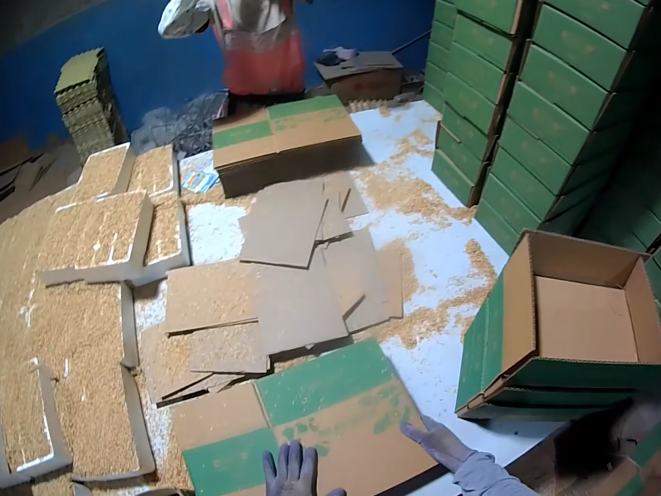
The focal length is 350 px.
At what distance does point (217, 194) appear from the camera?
1.040 meters

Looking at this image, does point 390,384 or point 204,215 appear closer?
point 390,384

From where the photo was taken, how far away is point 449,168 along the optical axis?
950 millimetres

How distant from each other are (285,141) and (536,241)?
0.741 meters

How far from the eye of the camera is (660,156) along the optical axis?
0.482m

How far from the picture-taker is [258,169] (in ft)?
3.143

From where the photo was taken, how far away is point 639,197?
1.885 feet

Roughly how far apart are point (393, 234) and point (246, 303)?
16.16 inches

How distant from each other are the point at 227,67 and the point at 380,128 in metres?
0.576

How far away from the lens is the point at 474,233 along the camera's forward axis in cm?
90.5

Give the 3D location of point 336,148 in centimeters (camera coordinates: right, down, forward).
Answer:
(1.3, -28.9, 100.4)

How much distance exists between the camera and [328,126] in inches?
39.58

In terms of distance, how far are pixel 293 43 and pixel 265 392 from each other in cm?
101.0

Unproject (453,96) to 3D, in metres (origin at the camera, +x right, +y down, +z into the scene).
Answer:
(0.308, -0.391, 0.810)

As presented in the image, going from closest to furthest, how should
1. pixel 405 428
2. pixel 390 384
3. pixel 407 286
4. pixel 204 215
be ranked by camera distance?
1. pixel 405 428
2. pixel 390 384
3. pixel 407 286
4. pixel 204 215

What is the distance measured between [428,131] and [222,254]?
2.637 ft

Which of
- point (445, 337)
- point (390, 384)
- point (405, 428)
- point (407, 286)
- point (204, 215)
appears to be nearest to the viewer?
point (405, 428)

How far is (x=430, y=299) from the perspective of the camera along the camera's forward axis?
789mm

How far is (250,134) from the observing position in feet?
3.276

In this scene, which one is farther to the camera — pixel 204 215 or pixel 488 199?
pixel 204 215

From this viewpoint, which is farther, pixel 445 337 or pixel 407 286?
pixel 407 286

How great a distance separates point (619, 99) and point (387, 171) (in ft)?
2.364

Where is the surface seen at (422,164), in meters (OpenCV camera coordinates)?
(0.290, -0.264, 1.070)
